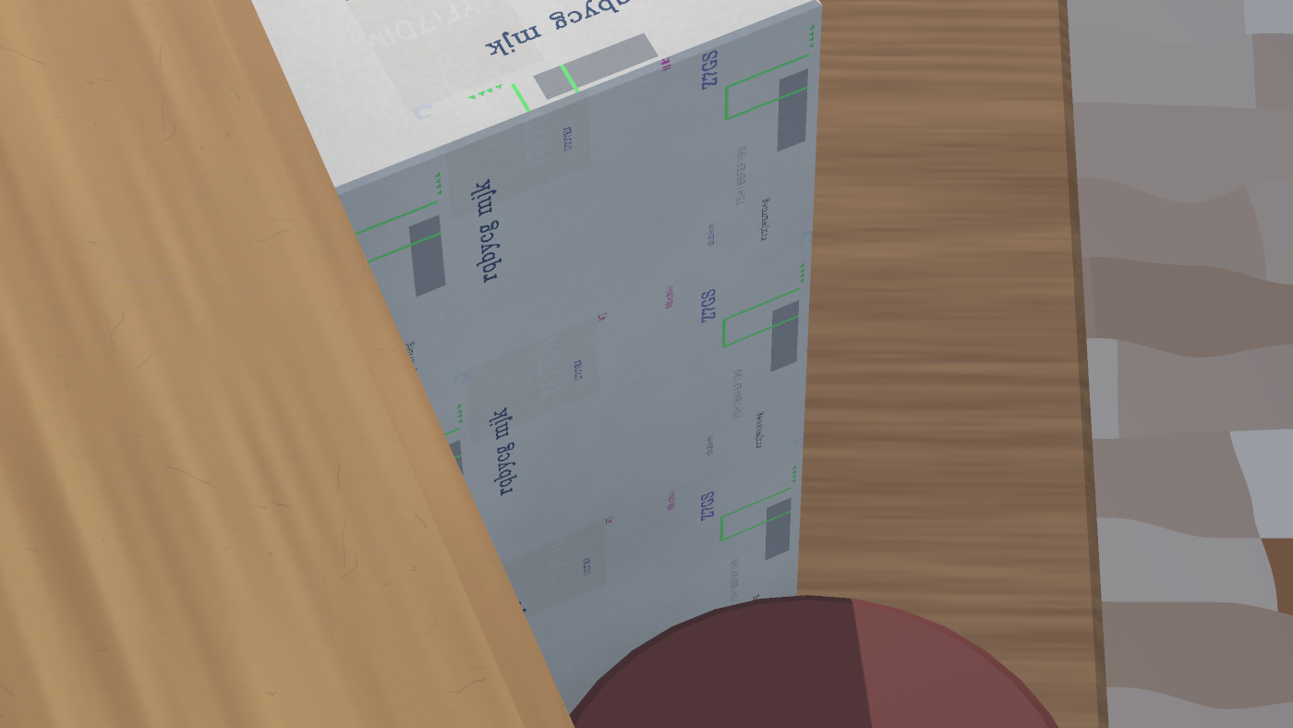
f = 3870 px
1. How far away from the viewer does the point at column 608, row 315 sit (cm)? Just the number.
56.1
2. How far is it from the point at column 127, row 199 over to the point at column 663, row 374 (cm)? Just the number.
22.3
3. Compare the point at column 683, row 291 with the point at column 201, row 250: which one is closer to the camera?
point at column 201, row 250
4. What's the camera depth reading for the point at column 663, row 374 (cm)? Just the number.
58.1
